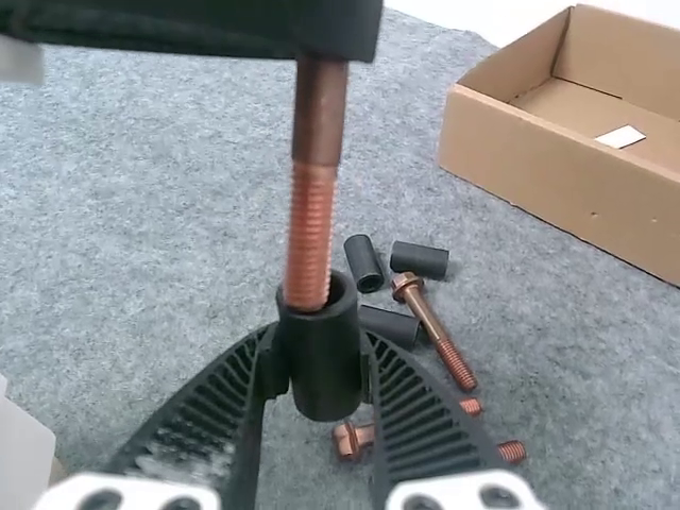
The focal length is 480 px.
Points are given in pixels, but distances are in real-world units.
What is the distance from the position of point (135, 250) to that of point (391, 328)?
0.18 meters

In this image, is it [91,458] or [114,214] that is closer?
[91,458]

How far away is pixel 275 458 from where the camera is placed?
0.23m

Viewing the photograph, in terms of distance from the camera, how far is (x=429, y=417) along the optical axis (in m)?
0.10

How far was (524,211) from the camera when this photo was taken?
13.21 inches

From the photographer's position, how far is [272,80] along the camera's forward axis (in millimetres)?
457

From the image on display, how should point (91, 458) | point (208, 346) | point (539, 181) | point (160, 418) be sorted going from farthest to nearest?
1. point (539, 181)
2. point (208, 346)
3. point (91, 458)
4. point (160, 418)

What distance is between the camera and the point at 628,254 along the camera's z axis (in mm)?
299

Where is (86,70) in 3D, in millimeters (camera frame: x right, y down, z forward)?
(-262, -183, 476)

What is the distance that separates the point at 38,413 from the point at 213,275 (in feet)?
0.38

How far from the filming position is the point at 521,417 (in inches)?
9.47

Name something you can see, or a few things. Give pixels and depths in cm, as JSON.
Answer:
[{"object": "black sleeve", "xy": [322, 345], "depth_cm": 11.7}]

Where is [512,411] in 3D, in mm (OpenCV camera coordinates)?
(82, 79, 242)

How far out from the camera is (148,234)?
12.82 inches

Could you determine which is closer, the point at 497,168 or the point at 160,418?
the point at 160,418

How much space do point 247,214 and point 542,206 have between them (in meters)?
0.20

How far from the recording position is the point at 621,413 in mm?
241

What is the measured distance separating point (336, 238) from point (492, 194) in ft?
0.39
